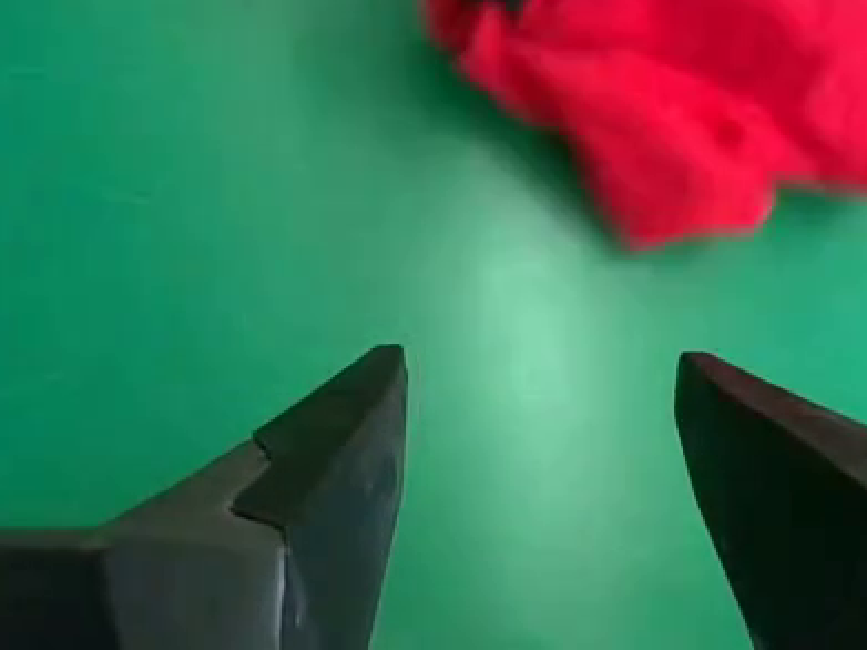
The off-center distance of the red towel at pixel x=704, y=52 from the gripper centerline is 7 cm to the right.
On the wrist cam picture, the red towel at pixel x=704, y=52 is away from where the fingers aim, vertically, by 3 cm up.
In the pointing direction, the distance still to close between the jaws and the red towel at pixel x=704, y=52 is 19 cm.
